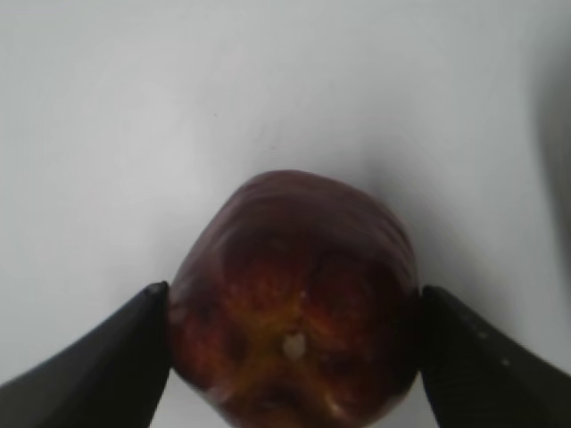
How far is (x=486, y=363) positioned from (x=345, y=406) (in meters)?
0.03

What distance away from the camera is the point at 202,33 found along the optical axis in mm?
183

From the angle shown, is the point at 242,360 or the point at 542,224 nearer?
the point at 242,360

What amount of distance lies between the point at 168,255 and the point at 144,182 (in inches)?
1.29

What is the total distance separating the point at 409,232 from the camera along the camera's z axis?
0.19m

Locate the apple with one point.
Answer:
(293, 233)

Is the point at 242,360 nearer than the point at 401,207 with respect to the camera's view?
Yes

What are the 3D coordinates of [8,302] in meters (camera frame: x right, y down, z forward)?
(-0.116, 0.043, 0.185)

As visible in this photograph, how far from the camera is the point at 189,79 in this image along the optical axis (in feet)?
0.60

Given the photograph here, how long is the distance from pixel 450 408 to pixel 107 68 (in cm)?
17.0

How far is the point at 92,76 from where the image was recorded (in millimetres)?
182

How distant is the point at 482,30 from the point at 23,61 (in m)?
0.19

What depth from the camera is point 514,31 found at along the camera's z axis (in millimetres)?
190

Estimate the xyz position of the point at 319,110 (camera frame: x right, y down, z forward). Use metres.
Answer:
(0.015, -0.038, 0.188)

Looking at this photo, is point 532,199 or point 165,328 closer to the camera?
point 165,328

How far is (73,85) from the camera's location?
0.595 feet

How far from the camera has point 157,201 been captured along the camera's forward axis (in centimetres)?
18.6

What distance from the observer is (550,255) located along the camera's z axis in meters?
0.20
